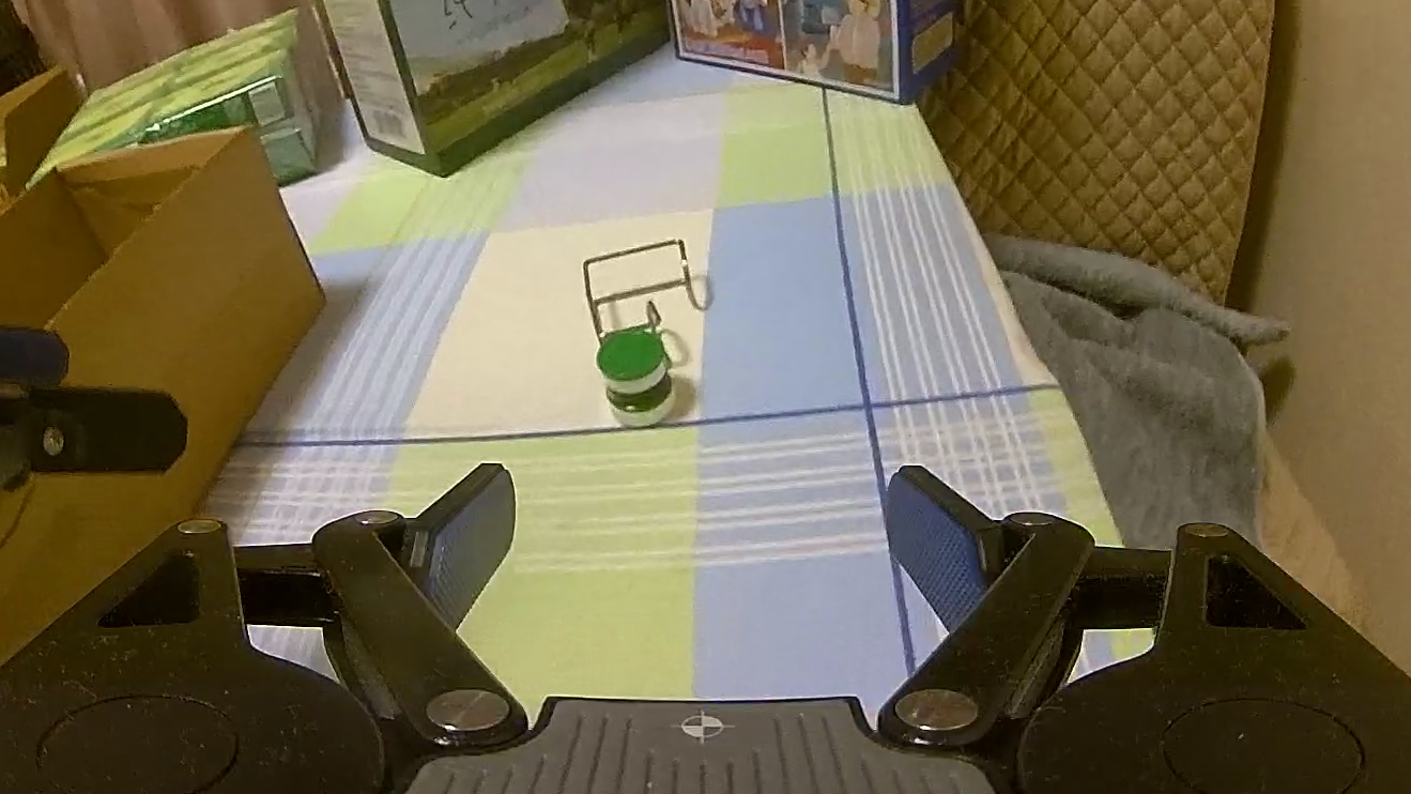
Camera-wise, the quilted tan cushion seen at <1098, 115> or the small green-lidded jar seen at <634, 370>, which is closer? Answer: small green-lidded jar
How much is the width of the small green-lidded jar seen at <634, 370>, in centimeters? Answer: 2.9
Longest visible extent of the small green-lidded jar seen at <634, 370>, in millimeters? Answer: 44
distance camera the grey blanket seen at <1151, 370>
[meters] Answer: 0.612
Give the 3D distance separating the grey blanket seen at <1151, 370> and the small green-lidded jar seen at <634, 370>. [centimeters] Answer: 49.5
